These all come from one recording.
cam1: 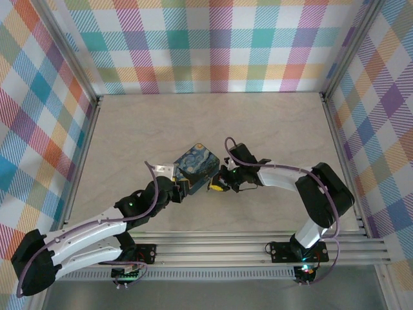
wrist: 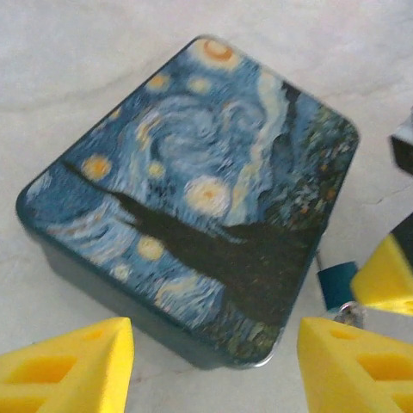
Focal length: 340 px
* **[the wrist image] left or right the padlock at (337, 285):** Right
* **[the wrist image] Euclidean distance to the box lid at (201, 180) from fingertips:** 9.4 centimetres
